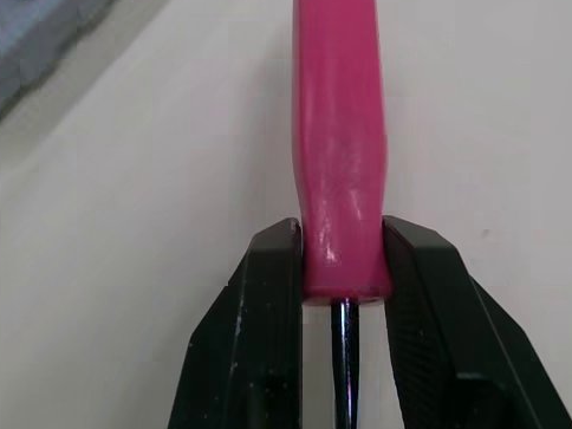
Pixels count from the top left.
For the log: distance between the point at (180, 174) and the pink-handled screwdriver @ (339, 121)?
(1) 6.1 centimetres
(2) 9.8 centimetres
(1)
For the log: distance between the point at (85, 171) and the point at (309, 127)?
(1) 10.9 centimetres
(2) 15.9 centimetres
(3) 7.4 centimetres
(3)
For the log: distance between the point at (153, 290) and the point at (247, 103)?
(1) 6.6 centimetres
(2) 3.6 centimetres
(1)
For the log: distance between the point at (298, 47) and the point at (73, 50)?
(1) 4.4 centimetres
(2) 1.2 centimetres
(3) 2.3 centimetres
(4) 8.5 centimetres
(4)
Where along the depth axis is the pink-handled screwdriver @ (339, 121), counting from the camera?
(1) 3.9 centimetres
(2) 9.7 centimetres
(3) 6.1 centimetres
(2)
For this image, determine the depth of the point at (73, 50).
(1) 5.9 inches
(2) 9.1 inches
(1)
